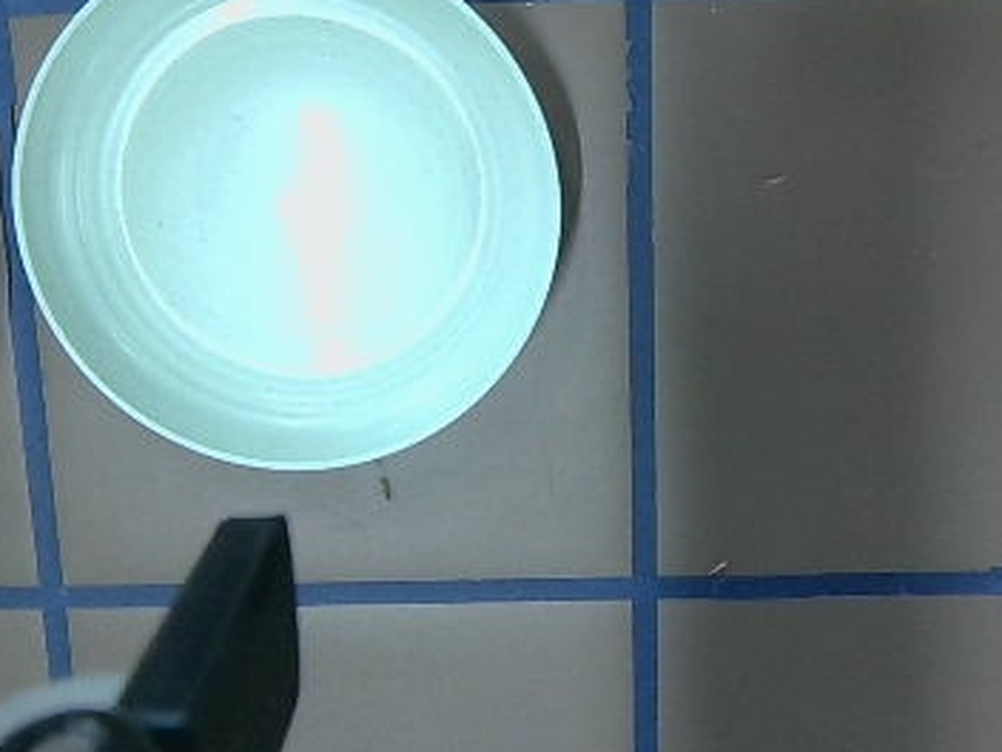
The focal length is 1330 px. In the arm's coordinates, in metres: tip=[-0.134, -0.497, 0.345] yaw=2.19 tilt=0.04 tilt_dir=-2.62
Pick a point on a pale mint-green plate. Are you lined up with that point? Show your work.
Pale mint-green plate: at (291, 183)
Spot straight below the gripper: (644, 166)
Offset right in the image: about -0.131 m
Offset up in the image: about -0.003 m
Image right, in the arm's axes = (cos(yaw), sin(yaw)) = (cos(2.19), sin(2.19)) = (-0.580, 0.814)
Image up, in the arm's axes = (-sin(yaw), cos(yaw)) = (-0.814, -0.580)
Move = offset right * image right + offset up * image up = -0.131 * (-0.580, 0.814) + (-0.003) * (-0.814, -0.580) = (0.078, -0.105) m
Goal = tip + move = (-0.134, -0.497) + (0.078, -0.105) = (-0.056, -0.602) m
Distance to move = sqrt(0.078^2 + (-0.105)^2) = 0.131 m
Lined up (within 0.02 m)? 0.131 >= 0.02, so no
